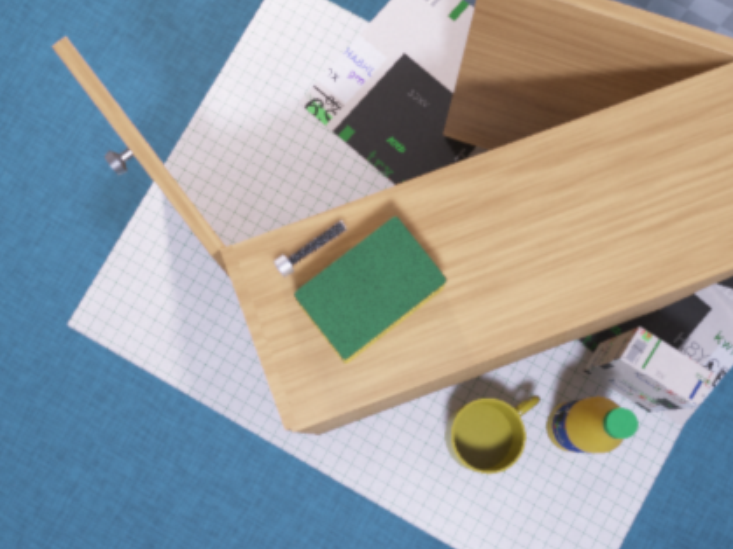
(1) Determine whether the bottle located at (590, 425) is positioned at a distance of less than 0.41 m from the camera.
Solution: No.
(2) The bolt located at (314, 245) or the surface at (408, 504), which one's closer?
Solution: bolt located at (314, 245)
(3) In this picture, how far from the camera is the surface at (336, 340) (m)? Leave out the unit.
Solution: 0.695
(4) how far away is the surface at (434, 67) from the camera in this shot
Measure in m. Leave out the unit.
Solution: 1.202
